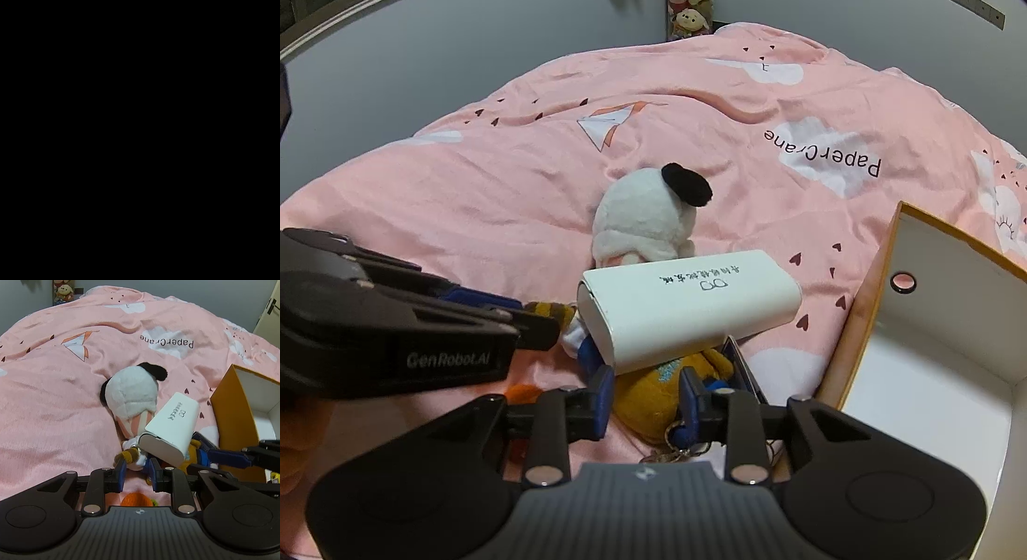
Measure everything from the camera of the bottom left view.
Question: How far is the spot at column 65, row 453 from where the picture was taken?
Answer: 14.3 centimeters

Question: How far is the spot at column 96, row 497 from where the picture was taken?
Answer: 6.9 centimeters

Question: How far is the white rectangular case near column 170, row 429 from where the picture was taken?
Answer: 20.0 centimeters

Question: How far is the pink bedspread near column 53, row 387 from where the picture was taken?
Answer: 19.4 centimeters

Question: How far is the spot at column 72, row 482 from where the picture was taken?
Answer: 8.3 centimeters

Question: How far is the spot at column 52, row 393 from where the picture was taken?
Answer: 18.8 centimeters

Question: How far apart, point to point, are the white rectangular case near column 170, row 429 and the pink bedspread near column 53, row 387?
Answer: 16.8 centimeters

